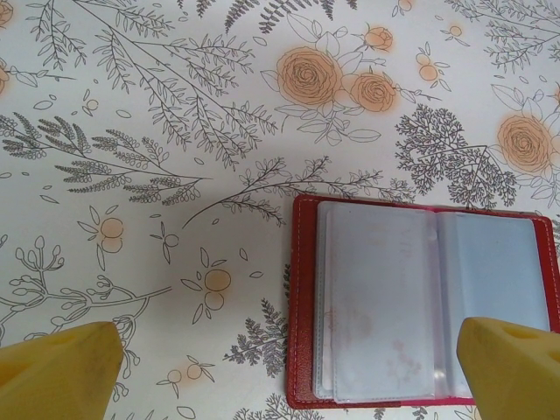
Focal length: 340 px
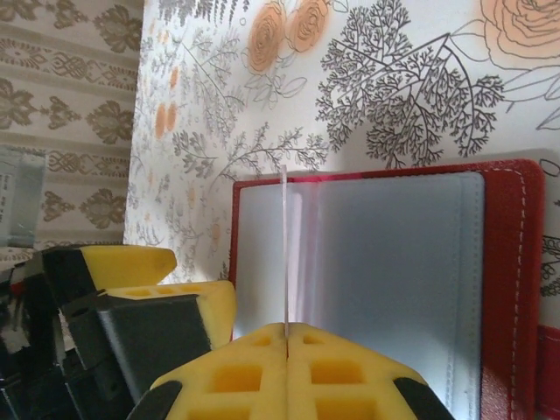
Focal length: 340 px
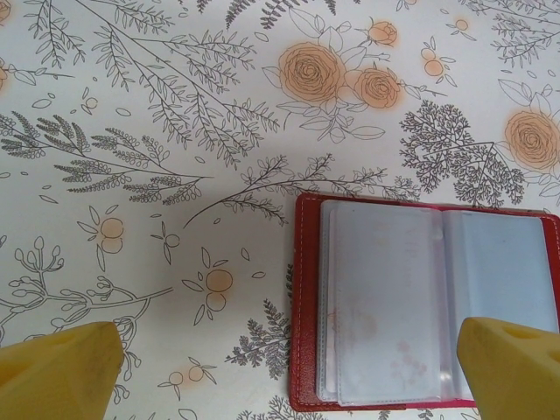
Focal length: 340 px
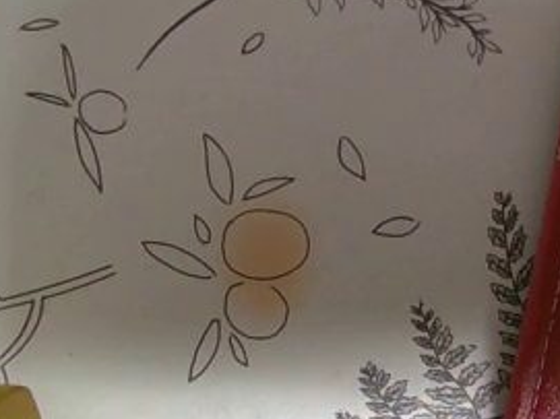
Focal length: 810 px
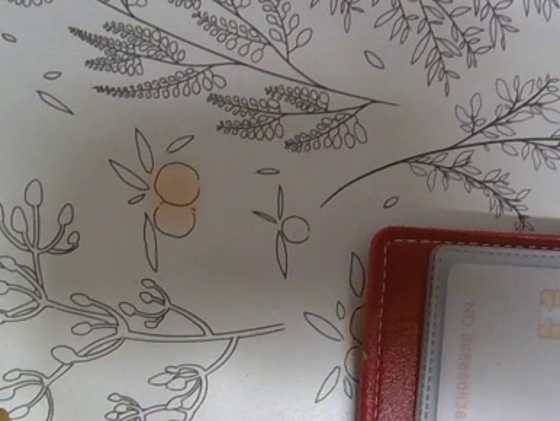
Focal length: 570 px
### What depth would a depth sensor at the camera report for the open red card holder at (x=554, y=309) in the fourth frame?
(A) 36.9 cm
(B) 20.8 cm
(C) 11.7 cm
(C)

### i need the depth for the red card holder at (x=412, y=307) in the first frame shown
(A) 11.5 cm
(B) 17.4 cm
(B)

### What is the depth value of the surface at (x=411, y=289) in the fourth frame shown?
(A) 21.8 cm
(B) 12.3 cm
(B)

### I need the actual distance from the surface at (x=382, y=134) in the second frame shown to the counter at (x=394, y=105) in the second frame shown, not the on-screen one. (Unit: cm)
1.1 cm.

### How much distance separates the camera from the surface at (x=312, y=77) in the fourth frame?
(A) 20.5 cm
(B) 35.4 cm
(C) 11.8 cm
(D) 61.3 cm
(C)

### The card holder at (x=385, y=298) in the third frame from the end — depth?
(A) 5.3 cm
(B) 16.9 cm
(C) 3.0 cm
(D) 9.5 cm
(B)

